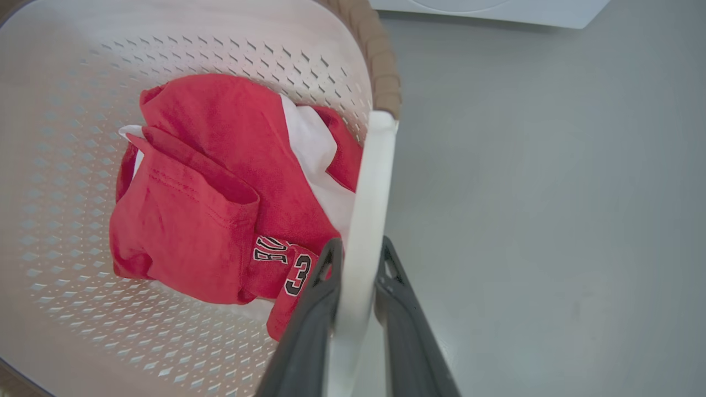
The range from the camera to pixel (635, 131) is 19 centimetres.
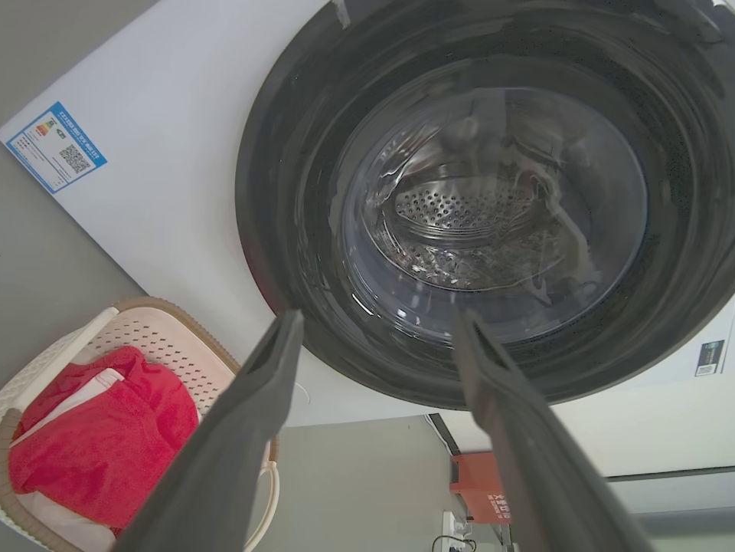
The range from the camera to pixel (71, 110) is 41 centimetres.
